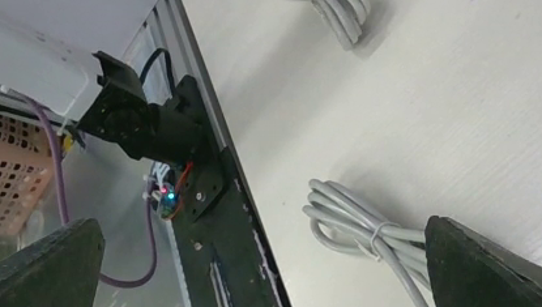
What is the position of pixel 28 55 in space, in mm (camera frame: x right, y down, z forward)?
(-216, -87, 501)

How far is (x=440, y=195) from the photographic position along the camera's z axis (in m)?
0.398

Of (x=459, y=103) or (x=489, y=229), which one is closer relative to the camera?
(x=489, y=229)

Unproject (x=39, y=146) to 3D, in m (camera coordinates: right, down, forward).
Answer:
(-0.412, -0.012, 0.999)

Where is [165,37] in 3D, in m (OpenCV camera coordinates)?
(-0.154, -0.169, 0.821)

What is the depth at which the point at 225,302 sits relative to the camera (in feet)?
1.782

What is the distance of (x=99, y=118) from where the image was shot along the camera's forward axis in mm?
561

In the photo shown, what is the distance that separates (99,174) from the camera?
2.839ft

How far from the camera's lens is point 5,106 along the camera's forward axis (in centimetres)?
88.9

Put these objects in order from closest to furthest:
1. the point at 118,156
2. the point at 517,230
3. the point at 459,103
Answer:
the point at 517,230
the point at 459,103
the point at 118,156

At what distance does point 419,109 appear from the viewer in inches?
17.10

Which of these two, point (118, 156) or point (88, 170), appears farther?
point (88, 170)

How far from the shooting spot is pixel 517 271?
10.3 centimetres

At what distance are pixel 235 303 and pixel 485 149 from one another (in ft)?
0.908

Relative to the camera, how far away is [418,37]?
17.87 inches

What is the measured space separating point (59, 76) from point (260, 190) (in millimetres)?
218

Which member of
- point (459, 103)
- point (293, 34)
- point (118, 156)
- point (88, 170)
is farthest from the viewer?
point (88, 170)

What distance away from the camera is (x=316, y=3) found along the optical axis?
20.98 inches

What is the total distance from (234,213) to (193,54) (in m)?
0.258

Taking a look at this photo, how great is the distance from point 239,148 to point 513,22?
0.304 metres

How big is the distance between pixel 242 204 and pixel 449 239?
44.3cm

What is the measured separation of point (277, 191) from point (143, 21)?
18.91 inches

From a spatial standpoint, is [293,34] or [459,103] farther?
[293,34]
